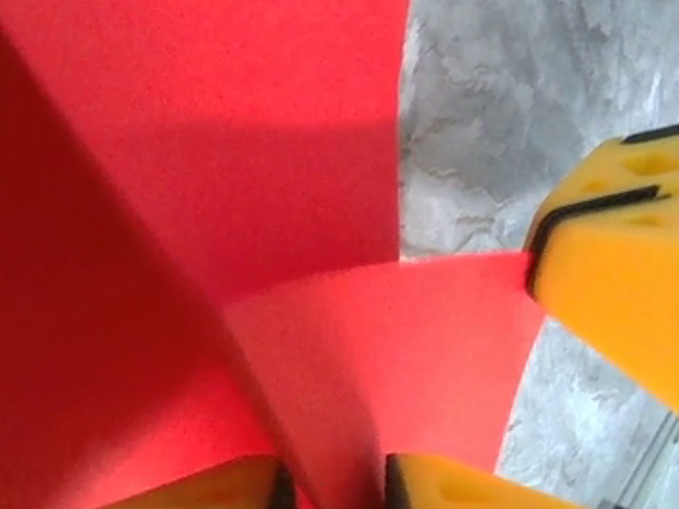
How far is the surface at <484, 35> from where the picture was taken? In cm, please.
15.8cm.

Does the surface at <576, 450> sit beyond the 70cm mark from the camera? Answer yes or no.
No.

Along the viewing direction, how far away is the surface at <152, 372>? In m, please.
0.096m.

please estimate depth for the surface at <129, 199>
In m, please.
0.088m.

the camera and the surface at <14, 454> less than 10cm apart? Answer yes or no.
Yes.

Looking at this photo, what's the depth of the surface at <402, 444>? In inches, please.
4.7in.

